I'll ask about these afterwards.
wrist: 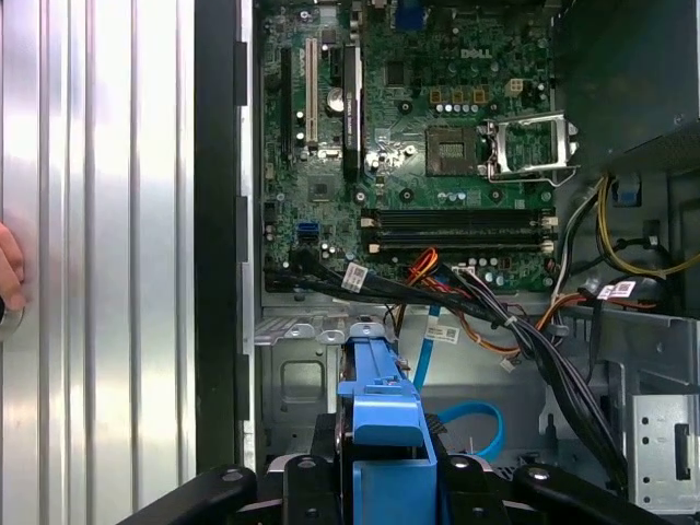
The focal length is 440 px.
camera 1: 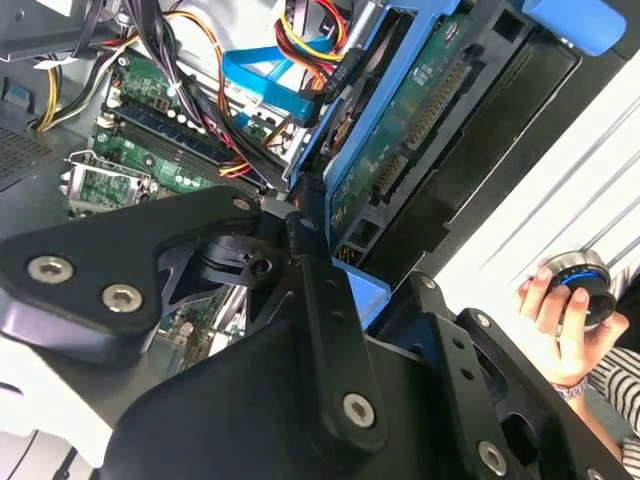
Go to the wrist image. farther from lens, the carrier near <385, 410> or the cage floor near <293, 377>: the cage floor
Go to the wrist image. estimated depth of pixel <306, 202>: 36 cm
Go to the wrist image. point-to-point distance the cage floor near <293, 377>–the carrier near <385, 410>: 27 cm
